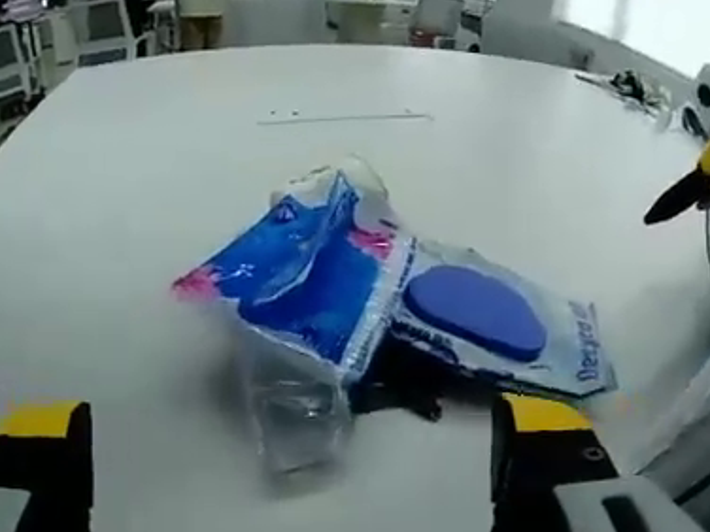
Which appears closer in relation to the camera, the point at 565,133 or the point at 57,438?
the point at 57,438

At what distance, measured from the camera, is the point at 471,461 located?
0.692 feet

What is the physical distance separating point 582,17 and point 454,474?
2.980 metres

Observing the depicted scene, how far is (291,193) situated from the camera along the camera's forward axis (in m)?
0.291

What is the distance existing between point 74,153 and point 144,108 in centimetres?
17.9

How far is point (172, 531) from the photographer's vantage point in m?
0.157

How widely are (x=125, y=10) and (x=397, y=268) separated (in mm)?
2595

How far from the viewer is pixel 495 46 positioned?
1.484 m

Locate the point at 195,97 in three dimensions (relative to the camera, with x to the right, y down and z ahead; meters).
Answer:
(-0.278, -0.300, 0.620)

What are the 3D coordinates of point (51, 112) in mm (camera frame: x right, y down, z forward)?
(-574, -290, 559)

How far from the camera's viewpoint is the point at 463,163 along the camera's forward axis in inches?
19.75

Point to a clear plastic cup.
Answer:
(293,400)

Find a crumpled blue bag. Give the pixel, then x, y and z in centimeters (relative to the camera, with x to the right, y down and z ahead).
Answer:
(308, 276), at (-2.4, 0.5, 20.6)

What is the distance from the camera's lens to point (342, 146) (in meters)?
0.501

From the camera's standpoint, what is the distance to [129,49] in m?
1.956

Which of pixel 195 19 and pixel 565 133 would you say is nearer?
pixel 565 133

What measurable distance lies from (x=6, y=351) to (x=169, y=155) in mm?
318

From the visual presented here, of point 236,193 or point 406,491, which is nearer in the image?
point 406,491

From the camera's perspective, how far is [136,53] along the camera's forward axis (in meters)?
2.017
